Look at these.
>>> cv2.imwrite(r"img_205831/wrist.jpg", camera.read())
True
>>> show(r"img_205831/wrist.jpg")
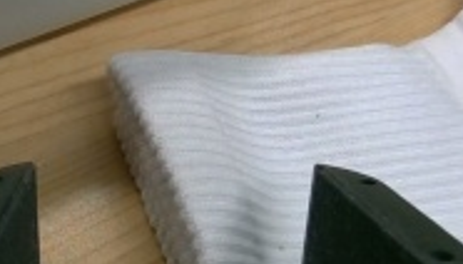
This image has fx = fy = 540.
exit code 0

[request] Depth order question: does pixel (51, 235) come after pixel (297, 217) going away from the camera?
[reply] No.
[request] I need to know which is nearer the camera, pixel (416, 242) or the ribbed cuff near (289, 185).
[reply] That's pixel (416, 242).
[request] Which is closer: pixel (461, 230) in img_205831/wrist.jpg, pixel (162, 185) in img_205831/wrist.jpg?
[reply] It looks like pixel (162, 185) in img_205831/wrist.jpg is nearer.
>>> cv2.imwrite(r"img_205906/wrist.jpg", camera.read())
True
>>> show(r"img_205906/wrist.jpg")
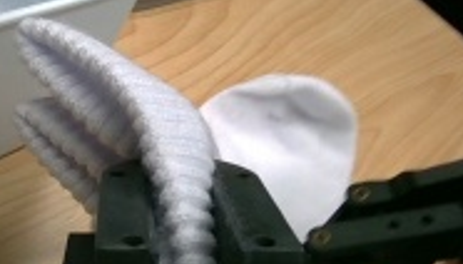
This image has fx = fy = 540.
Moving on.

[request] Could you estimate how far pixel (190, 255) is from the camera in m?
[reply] 0.095 m.
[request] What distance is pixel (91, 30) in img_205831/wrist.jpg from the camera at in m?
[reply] It's about 0.196 m away.
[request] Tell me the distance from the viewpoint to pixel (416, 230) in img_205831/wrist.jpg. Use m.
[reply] Roughly 0.090 m from the viewpoint.
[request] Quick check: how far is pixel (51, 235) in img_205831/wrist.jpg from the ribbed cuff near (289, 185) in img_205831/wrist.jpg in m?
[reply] Straight line: 0.079 m.
